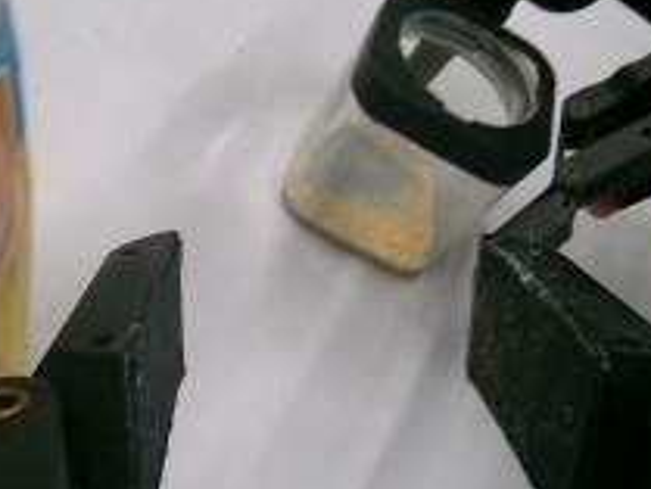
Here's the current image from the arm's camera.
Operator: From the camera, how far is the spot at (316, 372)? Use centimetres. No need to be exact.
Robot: Approximately 25 cm.
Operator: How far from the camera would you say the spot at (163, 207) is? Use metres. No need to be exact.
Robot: It's roughly 0.26 m from the lens.
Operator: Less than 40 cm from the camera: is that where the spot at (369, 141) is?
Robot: yes
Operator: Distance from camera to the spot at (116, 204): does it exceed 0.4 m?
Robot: no
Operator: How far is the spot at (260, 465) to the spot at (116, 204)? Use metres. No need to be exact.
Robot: 0.11 m or so.
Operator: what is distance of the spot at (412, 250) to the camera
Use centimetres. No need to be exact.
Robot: I'd say 28 cm.
